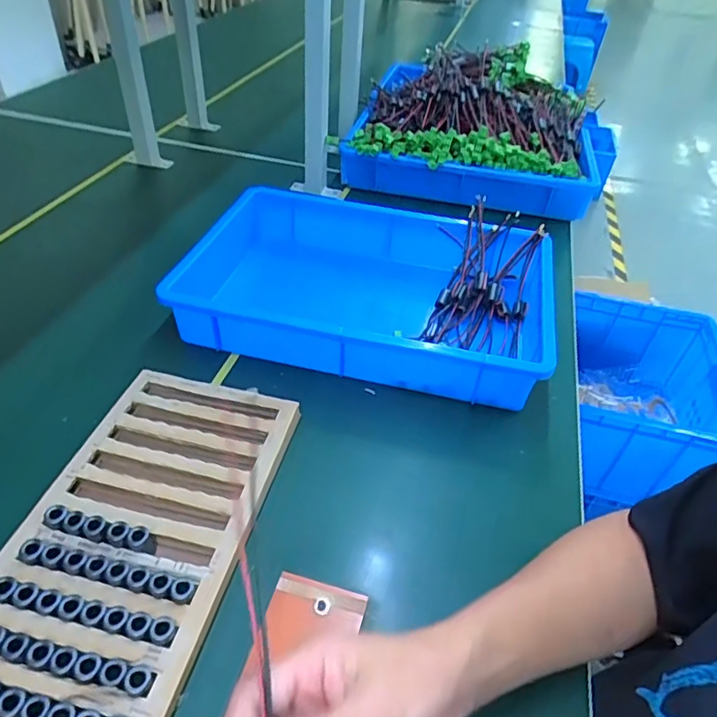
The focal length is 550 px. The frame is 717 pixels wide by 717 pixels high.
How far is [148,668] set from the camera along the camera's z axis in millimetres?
372

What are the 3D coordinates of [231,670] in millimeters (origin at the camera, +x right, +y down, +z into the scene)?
(-93, 229, 402)

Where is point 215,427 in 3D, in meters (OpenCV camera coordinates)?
(-0.140, 0.068, 0.538)

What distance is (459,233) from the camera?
29.08 inches

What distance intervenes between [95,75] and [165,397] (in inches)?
31.68

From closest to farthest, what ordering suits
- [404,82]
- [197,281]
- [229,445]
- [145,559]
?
[145,559], [229,445], [197,281], [404,82]

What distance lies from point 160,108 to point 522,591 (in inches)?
40.10

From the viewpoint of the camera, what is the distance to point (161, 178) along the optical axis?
94.0 centimetres

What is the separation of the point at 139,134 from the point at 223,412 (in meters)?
0.595

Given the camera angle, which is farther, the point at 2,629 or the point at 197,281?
the point at 197,281

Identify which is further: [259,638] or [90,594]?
[90,594]

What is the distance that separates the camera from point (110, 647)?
0.378m

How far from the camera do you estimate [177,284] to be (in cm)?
58.8

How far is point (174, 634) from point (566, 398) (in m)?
0.476

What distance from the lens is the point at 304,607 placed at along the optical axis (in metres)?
0.428

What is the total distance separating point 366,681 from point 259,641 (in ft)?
0.197

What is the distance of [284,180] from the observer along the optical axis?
38.47 inches

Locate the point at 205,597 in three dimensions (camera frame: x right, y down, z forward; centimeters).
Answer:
(-11.5, 18.0, 41.1)

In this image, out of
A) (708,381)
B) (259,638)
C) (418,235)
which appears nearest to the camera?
(259,638)

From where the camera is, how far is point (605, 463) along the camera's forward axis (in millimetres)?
1072

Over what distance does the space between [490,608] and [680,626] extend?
145mm

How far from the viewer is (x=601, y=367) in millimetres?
1346

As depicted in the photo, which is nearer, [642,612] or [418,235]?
[642,612]
